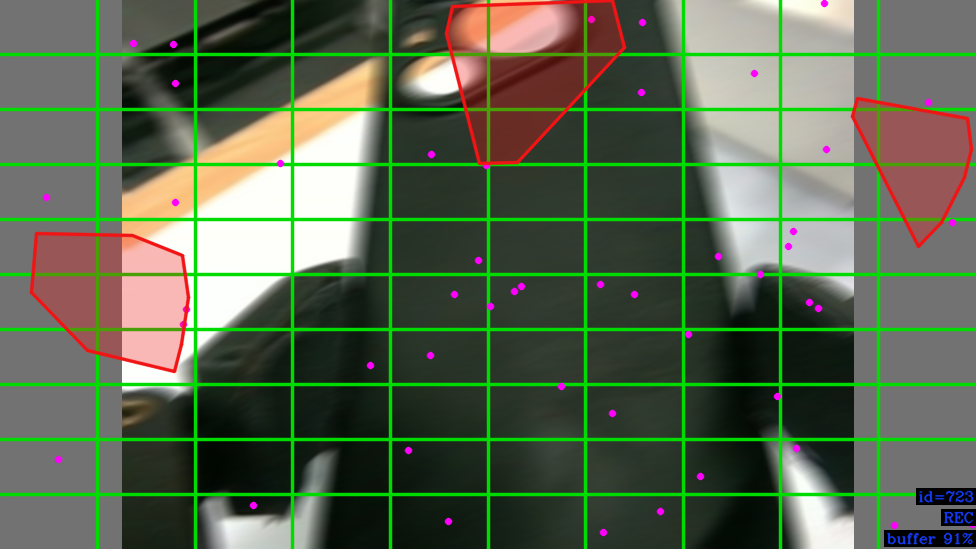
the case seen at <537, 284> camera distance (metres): 0.11
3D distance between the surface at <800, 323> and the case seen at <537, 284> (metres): 0.05
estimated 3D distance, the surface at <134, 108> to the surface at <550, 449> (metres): 2.08
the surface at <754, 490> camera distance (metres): 0.09
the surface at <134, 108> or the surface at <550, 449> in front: surface at <550, 449>
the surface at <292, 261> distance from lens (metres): 0.31
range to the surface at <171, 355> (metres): 0.28
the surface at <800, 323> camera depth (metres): 0.08
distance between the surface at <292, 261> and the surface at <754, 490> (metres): 0.29
